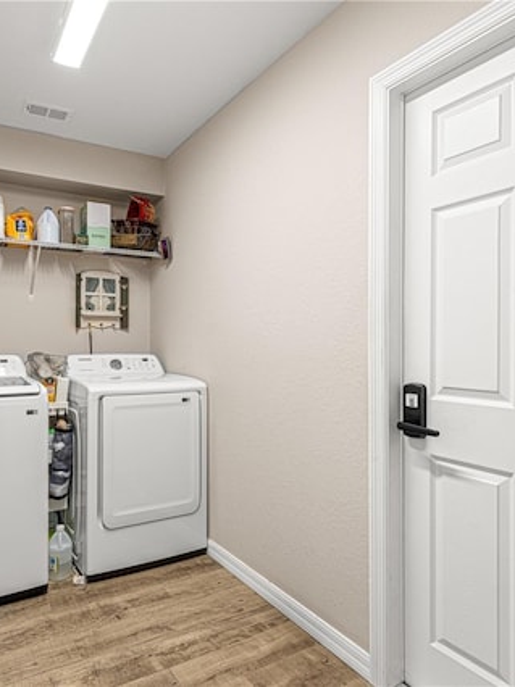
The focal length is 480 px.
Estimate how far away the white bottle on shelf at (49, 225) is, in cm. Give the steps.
Opposite edges: (47, 206), (47, 243)
Physical span ~ 22.8 cm
Apparent span = 243 - 206 = 37 px
Depth = focal length * physical span / apparent span = 480 * 22.8 / 37 = 295.8 cm
